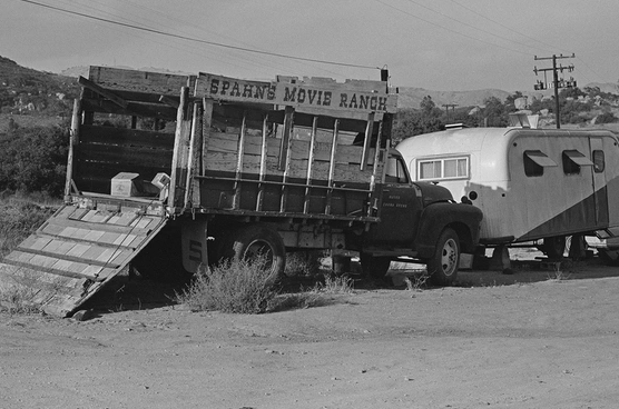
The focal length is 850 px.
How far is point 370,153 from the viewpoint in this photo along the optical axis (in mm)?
12870

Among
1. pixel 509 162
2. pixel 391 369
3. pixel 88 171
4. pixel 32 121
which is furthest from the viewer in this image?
pixel 32 121

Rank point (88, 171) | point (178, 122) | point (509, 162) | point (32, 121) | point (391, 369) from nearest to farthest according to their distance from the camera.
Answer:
1. point (391, 369)
2. point (178, 122)
3. point (88, 171)
4. point (509, 162)
5. point (32, 121)

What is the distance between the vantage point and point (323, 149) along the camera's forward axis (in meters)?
12.4

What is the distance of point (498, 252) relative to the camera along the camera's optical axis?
17.4 meters

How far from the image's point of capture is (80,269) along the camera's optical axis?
1062cm

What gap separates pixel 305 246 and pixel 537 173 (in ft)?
20.9

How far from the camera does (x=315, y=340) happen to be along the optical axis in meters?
9.31

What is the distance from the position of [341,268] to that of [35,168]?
678 inches

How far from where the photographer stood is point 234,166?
1145 centimetres

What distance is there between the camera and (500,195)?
16388mm

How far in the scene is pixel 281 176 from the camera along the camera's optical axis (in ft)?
39.3

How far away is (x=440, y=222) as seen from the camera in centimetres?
1432

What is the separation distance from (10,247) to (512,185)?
9332 millimetres

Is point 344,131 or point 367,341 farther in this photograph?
point 344,131

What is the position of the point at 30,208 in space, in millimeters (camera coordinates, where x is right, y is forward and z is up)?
(-8017, 24616, -111)

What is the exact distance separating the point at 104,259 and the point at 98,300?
2.69 ft

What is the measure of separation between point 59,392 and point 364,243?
7644 millimetres

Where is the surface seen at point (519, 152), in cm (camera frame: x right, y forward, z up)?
(411, 1668, 101)

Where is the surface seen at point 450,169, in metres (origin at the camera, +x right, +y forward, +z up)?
(2.82, 17.07, 0.70)

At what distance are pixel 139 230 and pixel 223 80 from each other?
7.28 ft

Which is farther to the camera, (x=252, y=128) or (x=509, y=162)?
(x=509, y=162)

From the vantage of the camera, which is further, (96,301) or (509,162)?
(509,162)
